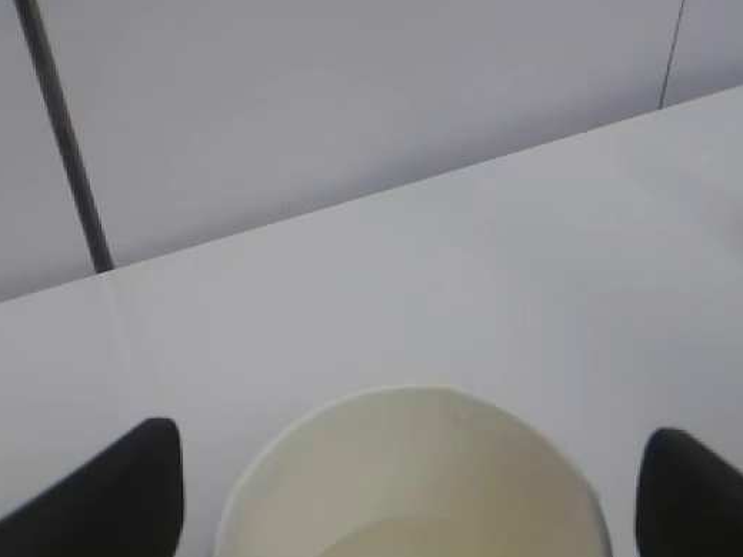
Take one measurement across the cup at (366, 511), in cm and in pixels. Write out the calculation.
True size: about 7.0 cm
Edge pixels: (225, 511), (600, 511)
Size in the image = 600 - 225 = 375 px
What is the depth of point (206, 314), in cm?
30.8
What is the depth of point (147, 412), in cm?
26.3
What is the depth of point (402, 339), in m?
0.30
